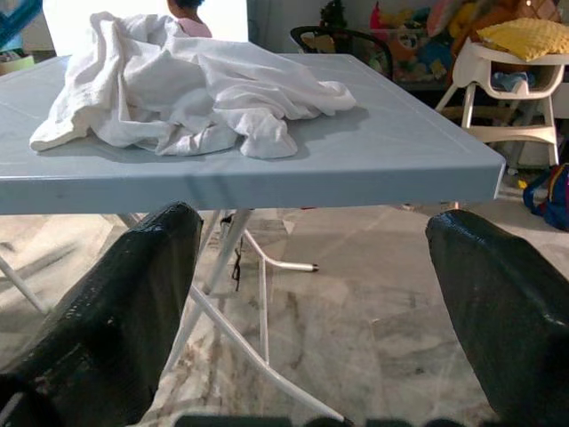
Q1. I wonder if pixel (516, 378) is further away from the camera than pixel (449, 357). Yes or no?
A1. No

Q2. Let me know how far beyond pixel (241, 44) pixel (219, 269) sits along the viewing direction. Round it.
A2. About 25 centimetres

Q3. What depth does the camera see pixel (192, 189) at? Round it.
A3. About 36 centimetres

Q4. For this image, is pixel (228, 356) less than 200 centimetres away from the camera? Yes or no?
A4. Yes

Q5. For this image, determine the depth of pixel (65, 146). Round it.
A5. About 41 centimetres

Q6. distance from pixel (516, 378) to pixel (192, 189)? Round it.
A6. About 32 centimetres

